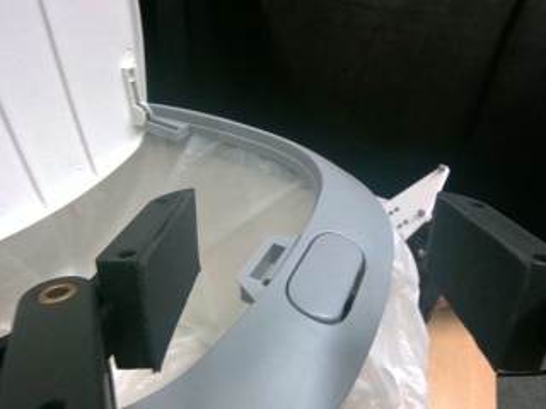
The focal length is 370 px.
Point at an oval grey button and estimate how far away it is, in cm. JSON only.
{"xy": [325, 276], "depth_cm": 12.8}
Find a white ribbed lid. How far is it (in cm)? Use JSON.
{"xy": [12, 109], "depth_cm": 16.0}
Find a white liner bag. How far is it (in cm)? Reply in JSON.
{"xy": [234, 196], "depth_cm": 23.9}
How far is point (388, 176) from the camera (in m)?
1.31
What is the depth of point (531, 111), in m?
1.06
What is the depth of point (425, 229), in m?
0.36
